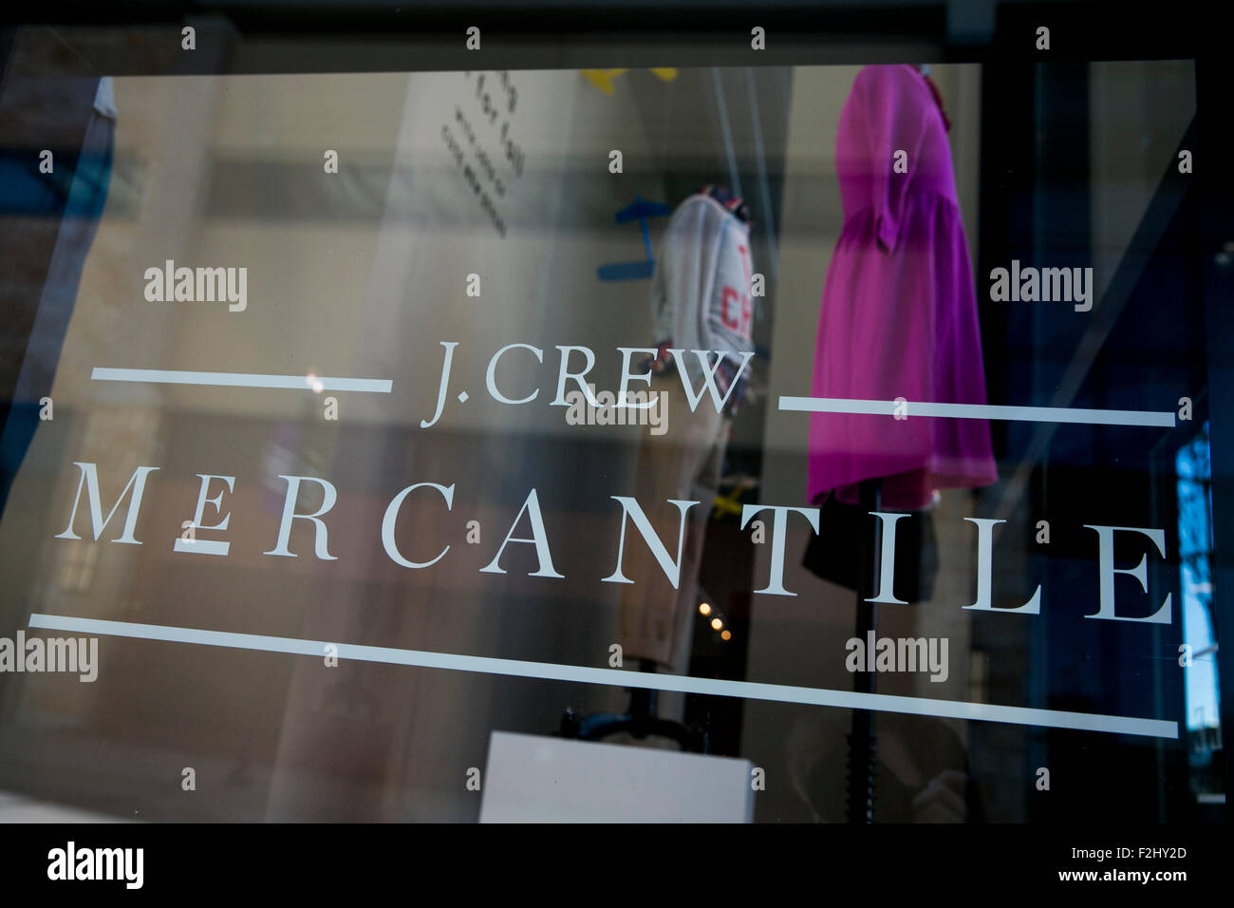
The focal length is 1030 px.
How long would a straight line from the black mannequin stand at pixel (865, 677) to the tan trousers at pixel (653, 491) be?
48 cm

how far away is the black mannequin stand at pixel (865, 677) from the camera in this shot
168 cm

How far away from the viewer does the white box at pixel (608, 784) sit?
168 cm

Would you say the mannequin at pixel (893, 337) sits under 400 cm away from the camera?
yes

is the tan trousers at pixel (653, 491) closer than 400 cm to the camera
yes

